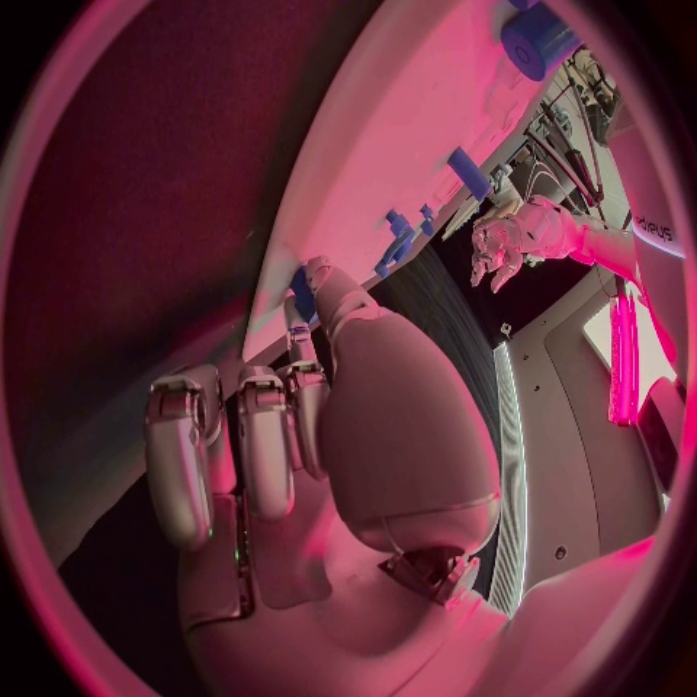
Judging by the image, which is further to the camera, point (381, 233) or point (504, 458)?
point (504, 458)

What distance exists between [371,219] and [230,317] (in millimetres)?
99

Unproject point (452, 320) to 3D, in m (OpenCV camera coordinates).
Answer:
(1.081, -0.230, 1.761)

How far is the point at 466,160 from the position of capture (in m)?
0.10

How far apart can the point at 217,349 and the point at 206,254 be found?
7.3 centimetres

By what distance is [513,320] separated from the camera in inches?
86.55

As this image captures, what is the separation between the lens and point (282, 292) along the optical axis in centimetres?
12.5

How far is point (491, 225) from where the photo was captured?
304mm

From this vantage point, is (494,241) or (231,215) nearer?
(231,215)

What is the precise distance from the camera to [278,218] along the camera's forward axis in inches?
2.99

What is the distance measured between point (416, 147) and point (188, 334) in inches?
5.37

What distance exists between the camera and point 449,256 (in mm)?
2437

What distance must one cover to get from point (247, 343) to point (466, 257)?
9.891 feet

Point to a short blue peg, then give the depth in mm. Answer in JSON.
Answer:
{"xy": [468, 170], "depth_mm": 105}

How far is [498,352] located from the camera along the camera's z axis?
2.28 meters

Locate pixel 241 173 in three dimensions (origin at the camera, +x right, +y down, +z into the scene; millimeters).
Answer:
(-32, -45, 48)

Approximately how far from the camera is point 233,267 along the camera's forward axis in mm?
79

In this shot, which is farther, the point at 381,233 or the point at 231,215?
the point at 381,233
